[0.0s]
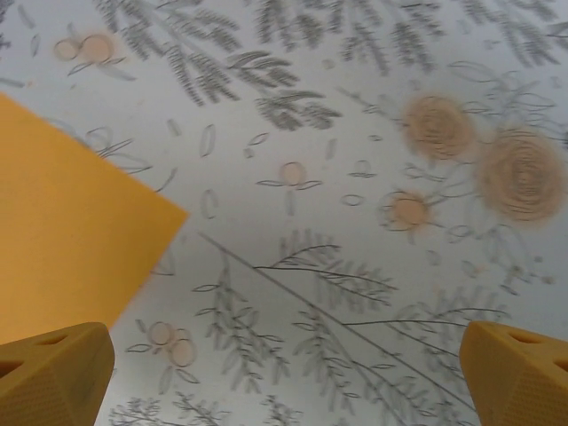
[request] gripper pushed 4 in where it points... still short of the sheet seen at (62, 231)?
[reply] nope
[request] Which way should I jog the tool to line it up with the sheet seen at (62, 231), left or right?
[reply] left
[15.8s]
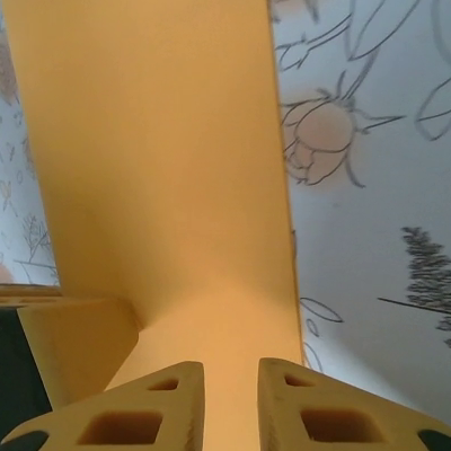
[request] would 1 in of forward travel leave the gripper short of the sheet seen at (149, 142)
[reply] yep
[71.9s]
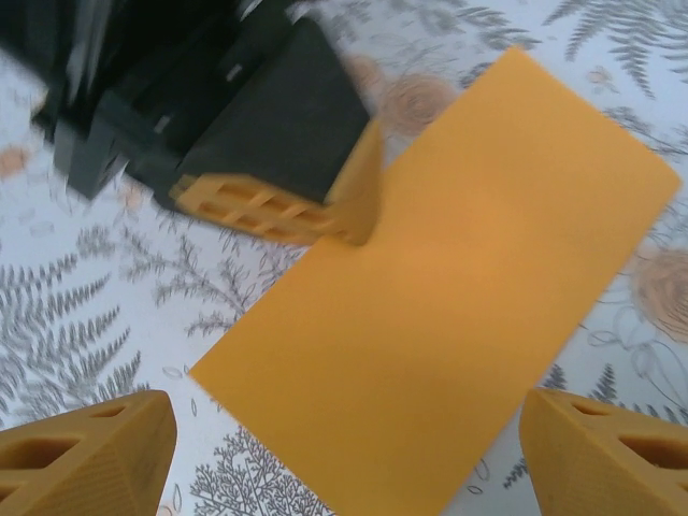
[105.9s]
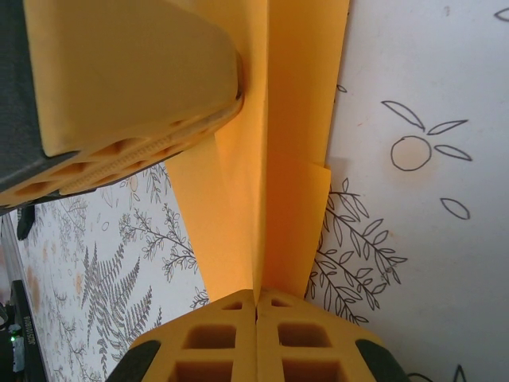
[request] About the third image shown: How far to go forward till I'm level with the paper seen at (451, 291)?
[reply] about 2.7 in
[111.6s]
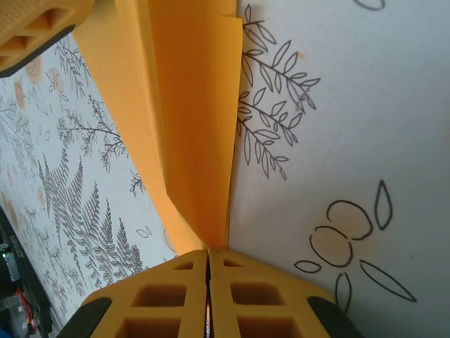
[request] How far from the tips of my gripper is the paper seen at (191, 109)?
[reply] about 1.9 in
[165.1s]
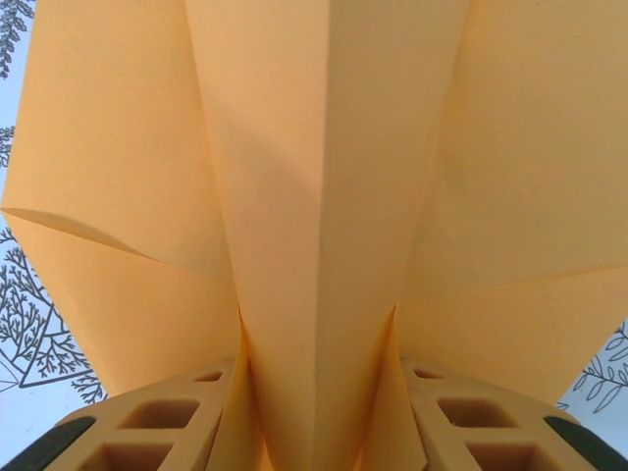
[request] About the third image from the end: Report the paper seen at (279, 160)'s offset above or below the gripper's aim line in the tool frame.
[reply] 1.6 in up
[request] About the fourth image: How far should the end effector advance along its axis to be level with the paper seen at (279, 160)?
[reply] about 0.5 in
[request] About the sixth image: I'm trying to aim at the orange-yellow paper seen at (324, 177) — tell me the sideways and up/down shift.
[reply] 0.0 in right, then 2.0 in up
